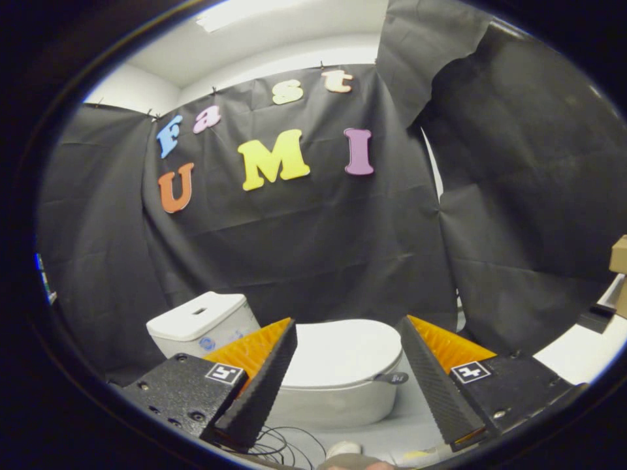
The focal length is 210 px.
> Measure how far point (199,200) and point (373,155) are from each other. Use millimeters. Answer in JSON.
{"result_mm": 1129}
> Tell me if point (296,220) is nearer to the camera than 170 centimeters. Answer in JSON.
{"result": true}
